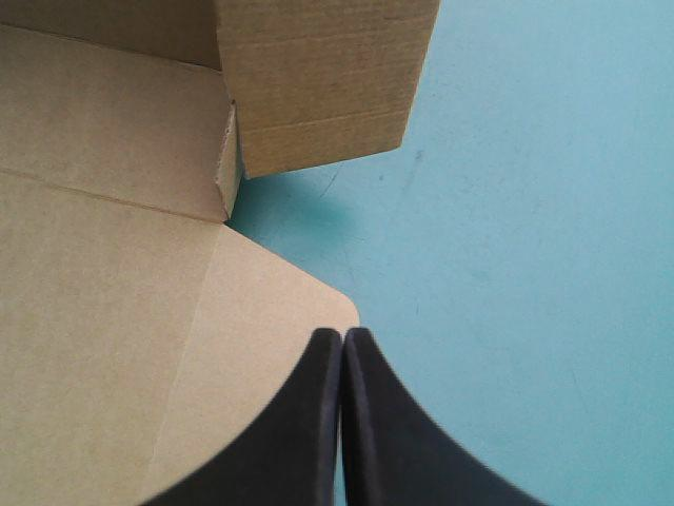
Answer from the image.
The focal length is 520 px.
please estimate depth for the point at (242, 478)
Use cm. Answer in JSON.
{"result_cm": 6.4}
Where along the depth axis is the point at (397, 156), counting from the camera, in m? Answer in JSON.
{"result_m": 0.403}
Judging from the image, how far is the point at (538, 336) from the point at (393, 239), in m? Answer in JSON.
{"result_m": 0.121}
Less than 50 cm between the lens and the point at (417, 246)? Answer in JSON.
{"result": true}
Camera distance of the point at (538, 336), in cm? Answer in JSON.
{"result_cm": 36.6}
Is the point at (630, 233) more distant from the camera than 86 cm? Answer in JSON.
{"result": false}
